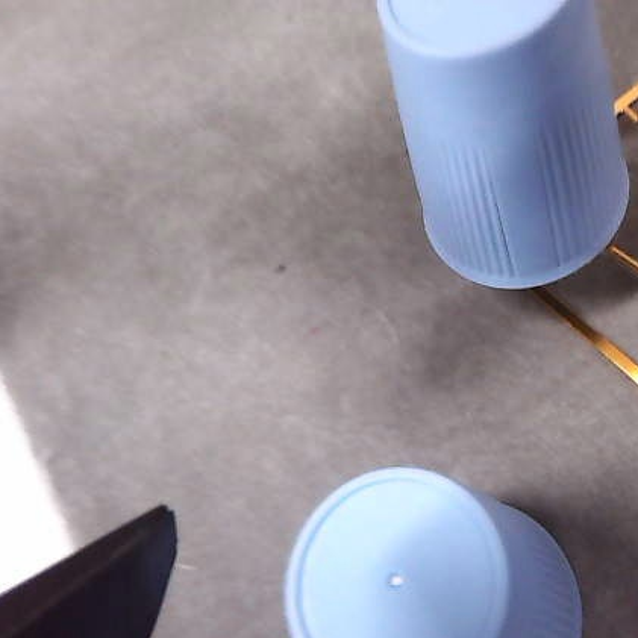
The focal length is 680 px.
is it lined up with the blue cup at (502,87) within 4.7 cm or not no
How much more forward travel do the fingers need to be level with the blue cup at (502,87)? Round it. 4 in
